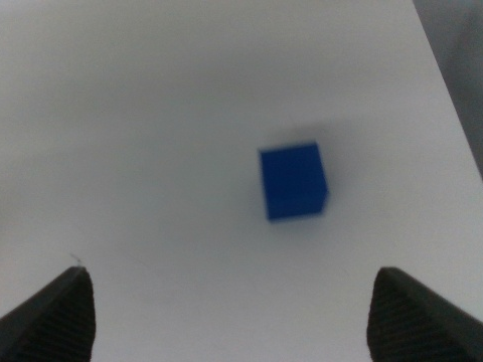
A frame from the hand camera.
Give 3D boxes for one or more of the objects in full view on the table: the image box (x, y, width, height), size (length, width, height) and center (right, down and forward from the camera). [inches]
1. blue cube: [260, 143, 68, 78], [1.9, 1.8, 2.4], [1.6, 0.3, 15.4] in

